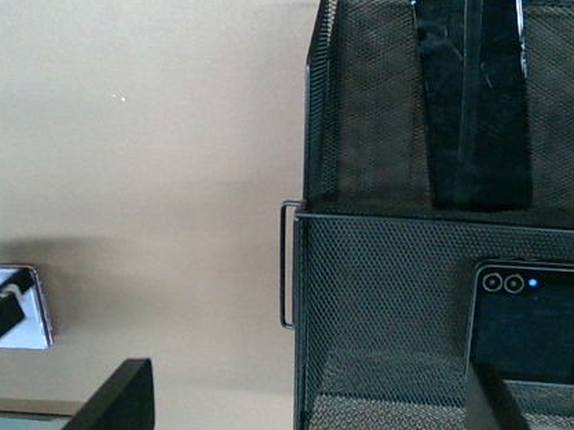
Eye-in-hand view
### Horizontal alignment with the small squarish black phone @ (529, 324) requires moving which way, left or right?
right

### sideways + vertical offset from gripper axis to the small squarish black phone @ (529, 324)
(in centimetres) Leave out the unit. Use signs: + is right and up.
(13, -5)

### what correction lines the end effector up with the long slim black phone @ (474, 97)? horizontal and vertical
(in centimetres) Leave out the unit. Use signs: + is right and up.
(10, 9)

